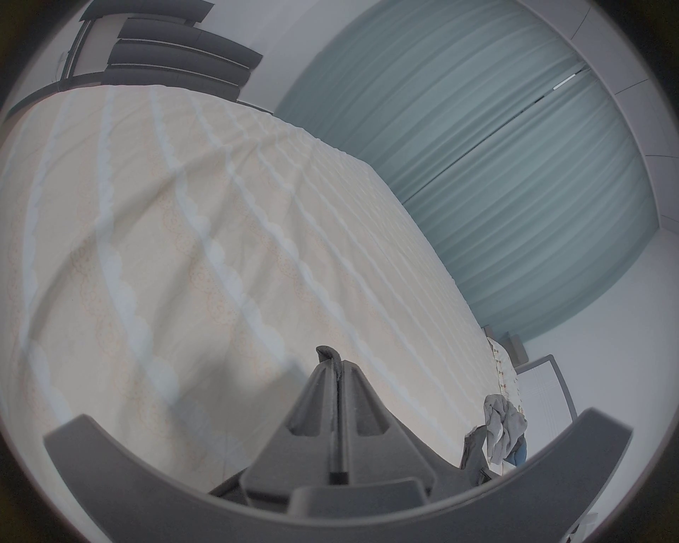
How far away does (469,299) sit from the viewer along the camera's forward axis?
1336 mm

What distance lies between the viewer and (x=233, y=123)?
9.97 inches

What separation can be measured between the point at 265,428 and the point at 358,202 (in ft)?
1.56

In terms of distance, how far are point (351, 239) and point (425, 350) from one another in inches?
9.72

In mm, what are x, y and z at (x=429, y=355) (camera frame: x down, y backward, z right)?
(159, -304, 172)

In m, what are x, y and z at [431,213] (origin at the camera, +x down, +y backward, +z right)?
(-0.438, -1.260, 0.705)

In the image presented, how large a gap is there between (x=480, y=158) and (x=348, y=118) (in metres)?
1.11

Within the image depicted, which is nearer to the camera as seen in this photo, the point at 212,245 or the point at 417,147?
the point at 212,245

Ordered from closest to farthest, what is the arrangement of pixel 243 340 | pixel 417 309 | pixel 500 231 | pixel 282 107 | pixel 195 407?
pixel 195 407, pixel 243 340, pixel 417 309, pixel 500 231, pixel 282 107

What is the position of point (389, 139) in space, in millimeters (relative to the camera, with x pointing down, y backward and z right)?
(-1029, -1217, 401)

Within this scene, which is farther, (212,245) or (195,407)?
(212,245)

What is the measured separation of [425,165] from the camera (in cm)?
116.9

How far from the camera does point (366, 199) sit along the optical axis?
0.55 m

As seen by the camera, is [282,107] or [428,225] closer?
[428,225]

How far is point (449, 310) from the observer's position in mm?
568

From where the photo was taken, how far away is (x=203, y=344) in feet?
0.33

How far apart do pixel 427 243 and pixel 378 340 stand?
3.006 feet

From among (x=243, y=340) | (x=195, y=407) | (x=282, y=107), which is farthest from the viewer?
(x=282, y=107)

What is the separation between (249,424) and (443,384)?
348 millimetres

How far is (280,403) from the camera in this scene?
0.11 meters

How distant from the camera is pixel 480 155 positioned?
3.173ft

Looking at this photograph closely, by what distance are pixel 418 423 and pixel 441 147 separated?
1564 mm

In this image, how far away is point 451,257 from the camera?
129.5 centimetres
